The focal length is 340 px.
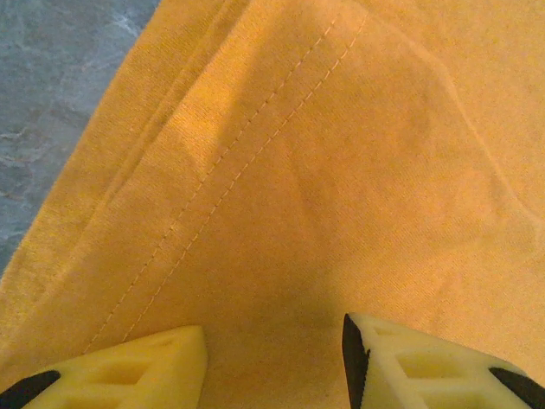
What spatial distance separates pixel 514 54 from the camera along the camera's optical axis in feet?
0.356

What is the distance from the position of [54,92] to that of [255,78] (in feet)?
0.155

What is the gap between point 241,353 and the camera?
0.095 metres

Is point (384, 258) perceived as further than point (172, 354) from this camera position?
Yes

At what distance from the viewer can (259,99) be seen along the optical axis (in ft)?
0.284

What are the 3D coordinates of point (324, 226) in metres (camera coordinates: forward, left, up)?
(0.095, -0.014, -0.006)

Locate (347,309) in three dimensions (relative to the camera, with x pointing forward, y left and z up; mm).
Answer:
(101, -22, -31)

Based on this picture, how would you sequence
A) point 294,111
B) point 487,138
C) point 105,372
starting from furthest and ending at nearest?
point 487,138
point 294,111
point 105,372

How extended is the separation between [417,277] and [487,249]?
0.088 ft

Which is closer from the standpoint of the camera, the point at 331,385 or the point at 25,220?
the point at 25,220

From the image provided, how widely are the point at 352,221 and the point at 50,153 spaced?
79 millimetres

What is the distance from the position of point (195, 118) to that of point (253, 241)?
35 mm

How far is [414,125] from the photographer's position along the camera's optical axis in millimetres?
98

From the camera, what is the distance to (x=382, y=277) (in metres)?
0.102

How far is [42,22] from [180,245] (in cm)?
5.9

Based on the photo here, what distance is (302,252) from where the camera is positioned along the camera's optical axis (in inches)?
3.69

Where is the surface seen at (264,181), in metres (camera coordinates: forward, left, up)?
(0.089, 0.002, 0.006)

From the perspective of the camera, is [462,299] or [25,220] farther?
[462,299]

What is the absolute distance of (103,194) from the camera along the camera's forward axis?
8.1 centimetres

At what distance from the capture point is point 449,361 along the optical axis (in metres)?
0.065

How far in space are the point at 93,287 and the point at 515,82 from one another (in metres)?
0.139

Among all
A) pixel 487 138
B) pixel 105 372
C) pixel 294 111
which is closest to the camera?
pixel 105 372

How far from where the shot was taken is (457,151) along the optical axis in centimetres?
10.3
